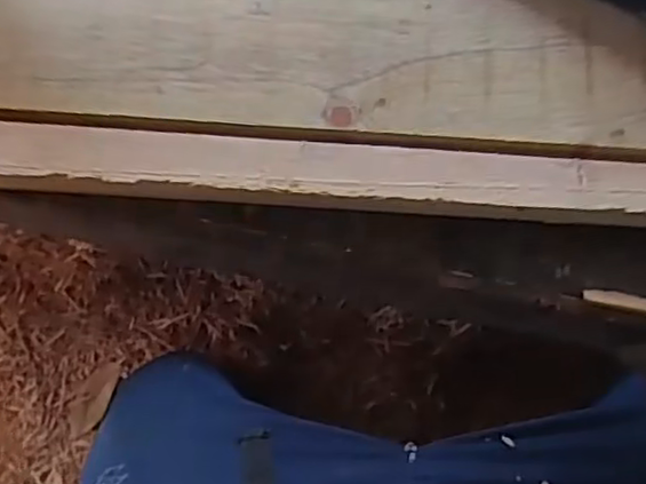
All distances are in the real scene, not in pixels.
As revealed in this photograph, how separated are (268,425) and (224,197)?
1.046 feet

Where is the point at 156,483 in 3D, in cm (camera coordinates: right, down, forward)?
(-12.3, 17.8, 54.6)

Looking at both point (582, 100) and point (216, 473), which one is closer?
point (582, 100)

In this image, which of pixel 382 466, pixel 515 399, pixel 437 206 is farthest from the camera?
pixel 515 399

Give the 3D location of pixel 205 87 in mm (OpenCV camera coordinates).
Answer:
(-49, -65, 309)

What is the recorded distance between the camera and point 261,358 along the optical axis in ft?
2.337

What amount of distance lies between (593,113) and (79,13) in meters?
0.224

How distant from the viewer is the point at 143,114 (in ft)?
0.997

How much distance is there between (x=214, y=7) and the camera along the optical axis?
0.321 m

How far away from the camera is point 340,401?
736 millimetres

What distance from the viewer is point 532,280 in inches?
12.06

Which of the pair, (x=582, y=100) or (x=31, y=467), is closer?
(x=582, y=100)

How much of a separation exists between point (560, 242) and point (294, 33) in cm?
14.3

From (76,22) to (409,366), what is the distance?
1.600 ft

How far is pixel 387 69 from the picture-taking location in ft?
1.035

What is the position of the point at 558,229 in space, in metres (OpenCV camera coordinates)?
(0.097, -0.005, 0.305)

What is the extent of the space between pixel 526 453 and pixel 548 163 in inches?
11.05

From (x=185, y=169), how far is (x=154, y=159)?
0.044ft

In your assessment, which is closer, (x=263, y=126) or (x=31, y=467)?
(x=263, y=126)

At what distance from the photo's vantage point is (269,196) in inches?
11.71

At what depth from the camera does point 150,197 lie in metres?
0.299

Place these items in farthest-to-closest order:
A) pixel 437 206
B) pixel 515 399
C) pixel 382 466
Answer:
pixel 515 399 → pixel 382 466 → pixel 437 206

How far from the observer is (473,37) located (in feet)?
1.059
